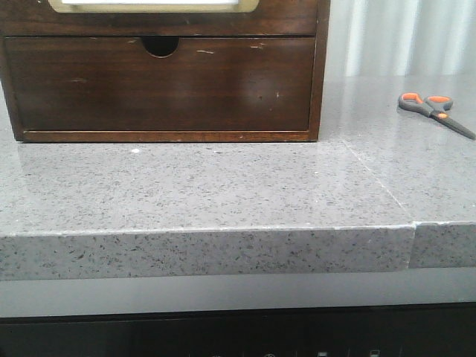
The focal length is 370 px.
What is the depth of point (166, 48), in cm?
60.2
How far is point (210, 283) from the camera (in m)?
0.297
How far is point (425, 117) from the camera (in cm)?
51.2
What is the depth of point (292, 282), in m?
0.300
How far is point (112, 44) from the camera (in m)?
0.382
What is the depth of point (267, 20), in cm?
37.2
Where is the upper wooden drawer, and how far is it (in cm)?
(132, 18), 37.1 cm
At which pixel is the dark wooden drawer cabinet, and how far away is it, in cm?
(98, 71), 39.2 cm
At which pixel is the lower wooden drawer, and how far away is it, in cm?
(59, 84), 39.7 cm
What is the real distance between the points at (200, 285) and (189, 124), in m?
0.190
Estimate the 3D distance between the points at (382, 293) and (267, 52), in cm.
25.7
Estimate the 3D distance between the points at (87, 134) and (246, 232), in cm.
25.5
